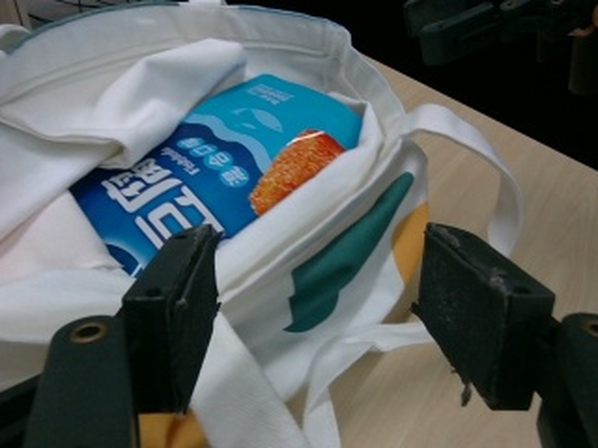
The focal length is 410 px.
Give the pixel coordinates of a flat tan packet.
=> flat tan packet not visible
